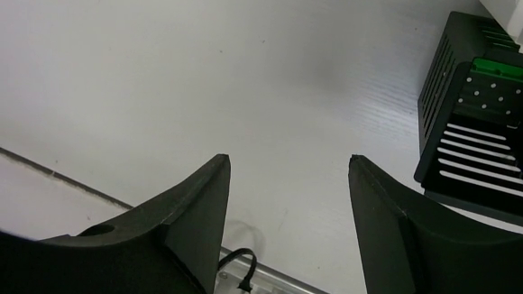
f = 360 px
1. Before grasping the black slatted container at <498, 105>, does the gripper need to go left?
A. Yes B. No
B
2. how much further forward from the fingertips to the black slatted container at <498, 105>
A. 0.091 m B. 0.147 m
A
